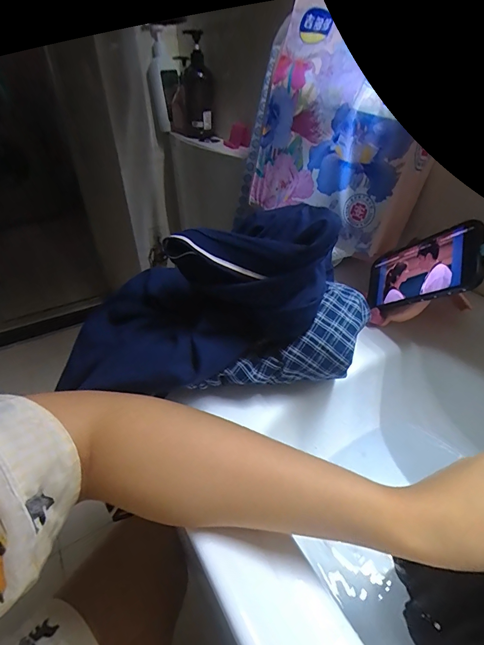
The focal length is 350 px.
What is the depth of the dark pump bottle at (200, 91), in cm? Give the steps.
Opposite edges: (193, 28), (201, 140)
Actual size ~ 24.8 cm
Apparent size = sqrt((201 - 193)**2 + (140 - 28)**2) = 112 px
Depth = focal length * actual size / apparent size = 350 * 24.8 / 112 = 77.5 cm
